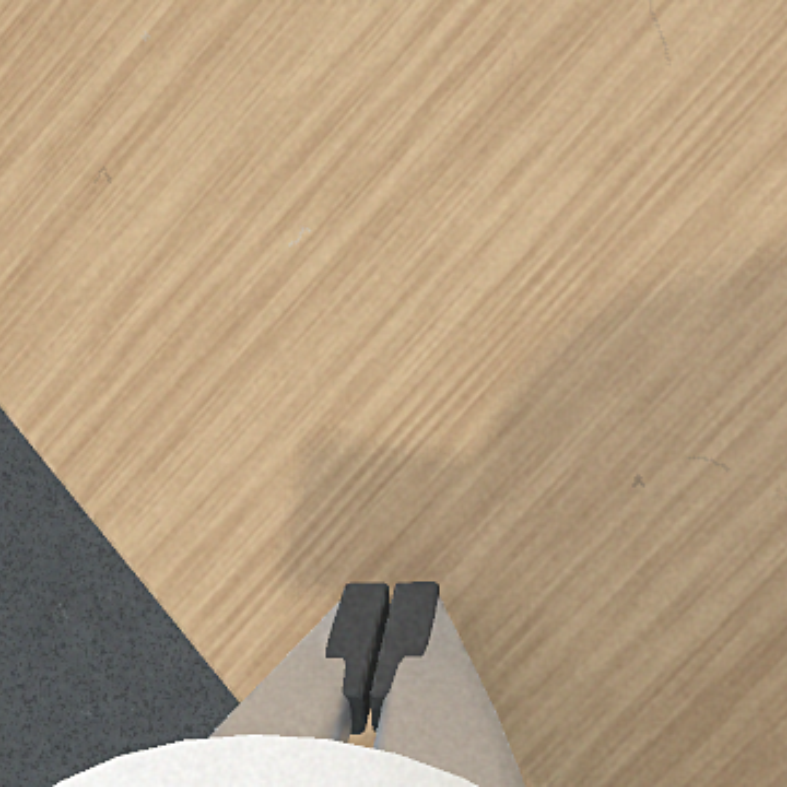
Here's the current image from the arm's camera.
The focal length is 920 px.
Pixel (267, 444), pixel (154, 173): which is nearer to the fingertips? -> pixel (267, 444)
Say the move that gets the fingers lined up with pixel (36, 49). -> 3.6 in left, then 4.0 in up
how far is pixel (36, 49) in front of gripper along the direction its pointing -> about 3.0 in
